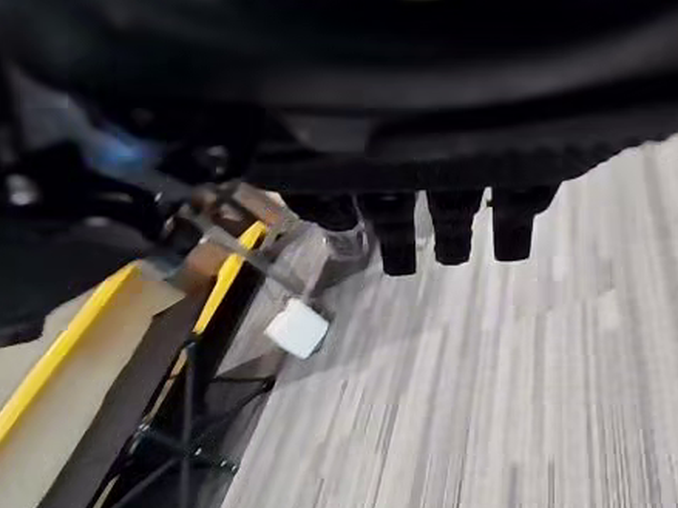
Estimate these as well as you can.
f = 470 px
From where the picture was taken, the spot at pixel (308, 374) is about 56.6 inches away.
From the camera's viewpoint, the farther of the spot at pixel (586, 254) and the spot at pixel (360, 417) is the spot at pixel (360, 417).
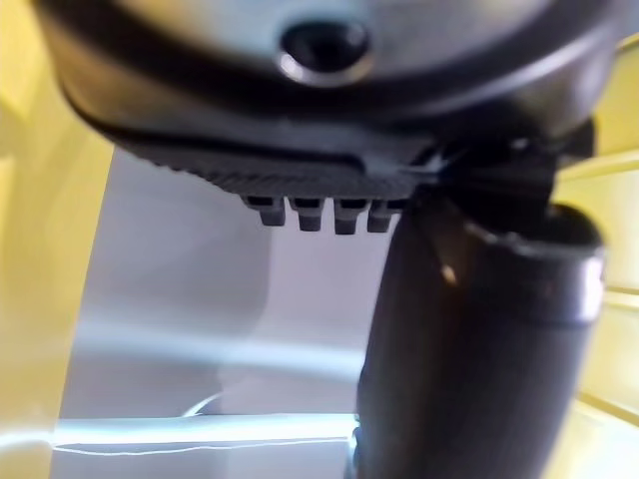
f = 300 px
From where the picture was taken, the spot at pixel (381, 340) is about 2.5 inches away.
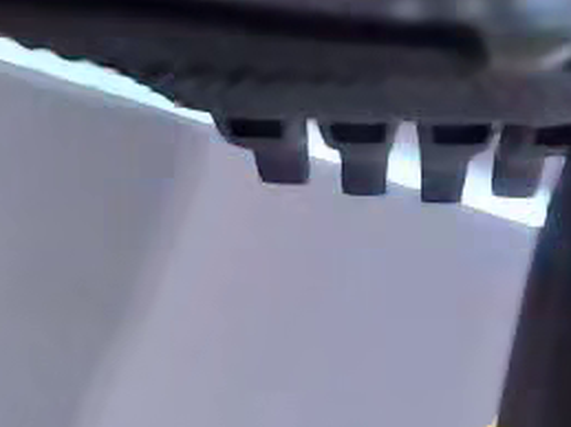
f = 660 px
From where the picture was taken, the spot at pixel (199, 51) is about 2.4 inches away.
